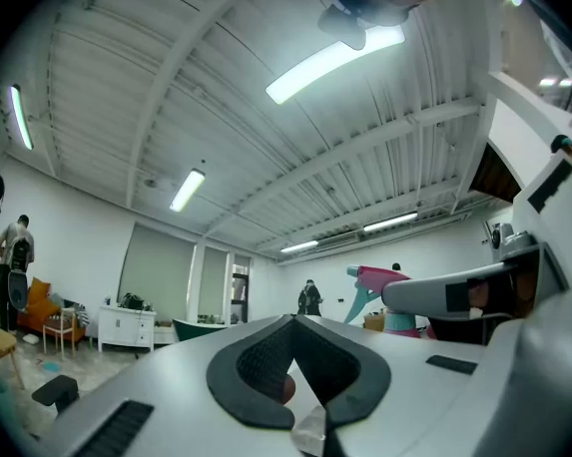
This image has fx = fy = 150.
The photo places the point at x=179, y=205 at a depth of 2.21 metres.
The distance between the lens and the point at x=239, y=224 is 3.58 metres.
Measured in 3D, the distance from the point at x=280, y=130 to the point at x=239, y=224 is 2.47 metres.
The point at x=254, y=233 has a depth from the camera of 4.10 metres.
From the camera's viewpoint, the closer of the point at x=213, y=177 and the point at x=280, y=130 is the point at x=280, y=130.
